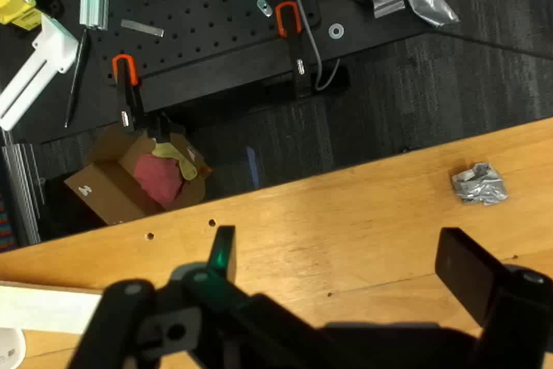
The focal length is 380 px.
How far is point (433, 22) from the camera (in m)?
0.47
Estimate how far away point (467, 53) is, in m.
1.16
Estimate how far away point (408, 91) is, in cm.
119.1
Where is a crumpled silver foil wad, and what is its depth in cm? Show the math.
Pixel: (479, 182)
Opposite edges: (469, 168), (489, 205)
Size in pixels = √((489 − 469)² + (205 − 168)²) = 42 px
Real size ≈ 4.6 cm
Distance = focal length × real size / size in pixels = 380 × 4.6 / 42 = 41.6 cm
